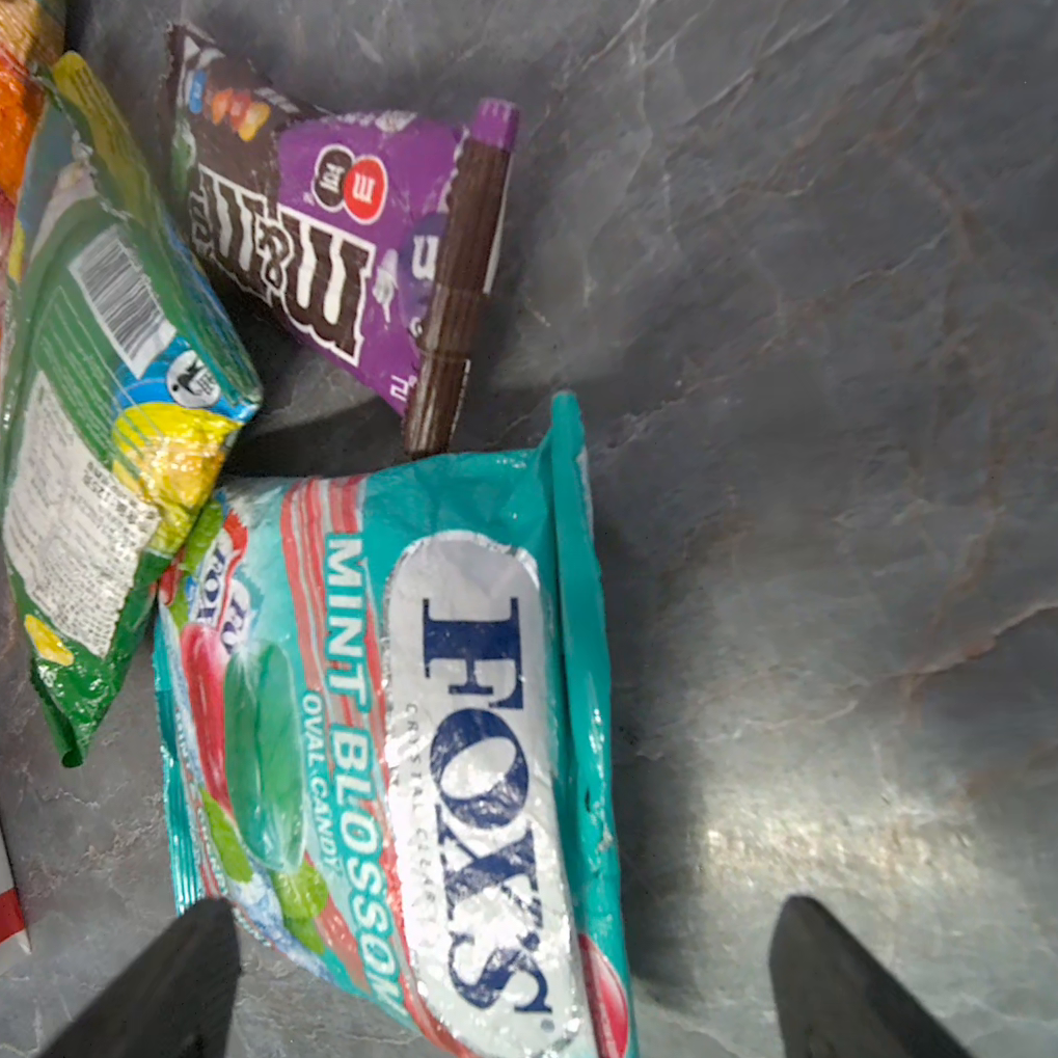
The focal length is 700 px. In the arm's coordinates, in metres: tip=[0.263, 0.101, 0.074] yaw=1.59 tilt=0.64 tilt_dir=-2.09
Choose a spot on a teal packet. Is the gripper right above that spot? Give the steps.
Teal packet: at (383, 642)
Going straight down, the gripper lands at: (596, 819)
Gap right in the picture: about -0.042 m
Gap up in the picture: about 0.026 m
Picture right, in the arm's axes = (cos(yaw), sin(yaw)) = (cos(1.59), sin(1.59)) = (-0.019, 1.000)
Picture up, in the arm's axes = (-sin(yaw), cos(yaw)) = (-1.000, -0.019)
Move = gap right * picture right + gap up * picture up = -0.042 * (-0.019, 1.000) + 0.026 * (-1.000, -0.019) = (-0.025, -0.042) m
Goal = tip + move = (0.263, 0.101) + (-0.025, -0.042) = (0.238, 0.059) m
Length of the move = sqrt((-0.025)^2 + (-0.042)^2) = 0.049 m
Lined up (within 0.02 m)? 0.049 >= 0.02, so no
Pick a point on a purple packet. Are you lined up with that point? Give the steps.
Purple packet: at (335, 209)
Going straight down, the gripper lands at: (596, 819)
Gap right in the picture: about -0.060 m
Gap up in the picture: about 0.103 m
Picture right, in the arm's axes = (cos(yaw), sin(yaw)) = (cos(1.59), sin(1.59)) = (-0.019, 1.000)
Picture up, in the arm's axes = (-sin(yaw), cos(yaw)) = (-1.000, -0.019)
Move = gap right * picture right + gap up * picture up = -0.060 * (-0.019, 1.000) + 0.103 * (-1.000, -0.019) = (-0.102, -0.062) m
Goal = tip + move = (0.263, 0.101) + (-0.102, -0.062) = (0.161, 0.039) m
Length of the move = sqrt((-0.102)^2 + (-0.062)^2) = 0.119 m
Lined up (within 0.02 m)? 0.119 >= 0.02, so no
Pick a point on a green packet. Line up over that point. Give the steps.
Green packet: at (128, 377)
Going straight down, the gripper lands at: (596, 819)
Gap right in the picture: about -0.108 m
Gap up in the picture: about 0.073 m
Picture right, in the arm's axes = (cos(yaw), sin(yaw)) = (cos(1.59), sin(1.59)) = (-0.019, 1.000)
Picture up, in the arm's axes = (-sin(yaw), cos(yaw)) = (-1.000, -0.019)
Move = gap right * picture right + gap up * picture up = -0.108 * (-0.019, 1.000) + 0.073 * (-1.000, -0.019) = (-0.071, -0.109) m
Goal = tip + move = (0.263, 0.101) + (-0.071, -0.109) = (0.192, -0.008) m
Length of the move = sqrt((-0.071)^2 + (-0.109)^2) = 0.130 m
Lined up to begin with (within 0.02 m)? 0.130 >= 0.02, so no
